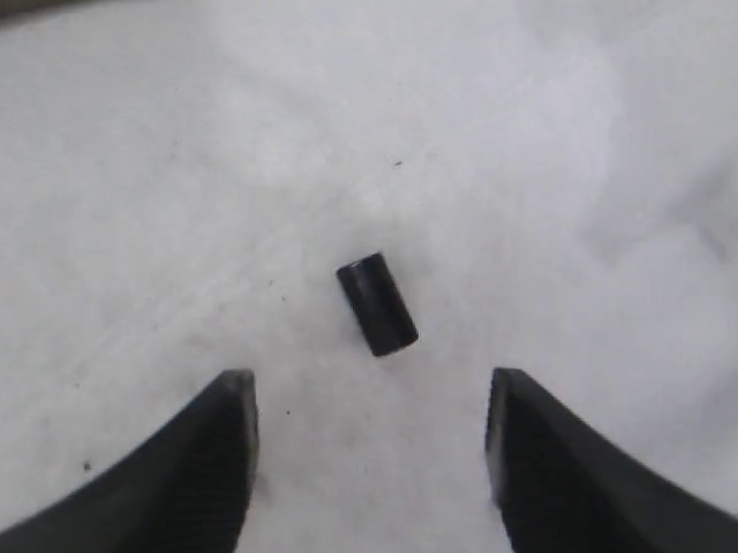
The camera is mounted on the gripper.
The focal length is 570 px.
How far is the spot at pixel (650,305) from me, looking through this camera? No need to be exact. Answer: 284 millimetres.
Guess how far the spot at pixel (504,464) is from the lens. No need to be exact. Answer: 110 millimetres.
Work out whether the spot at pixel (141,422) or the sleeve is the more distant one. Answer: The sleeve.
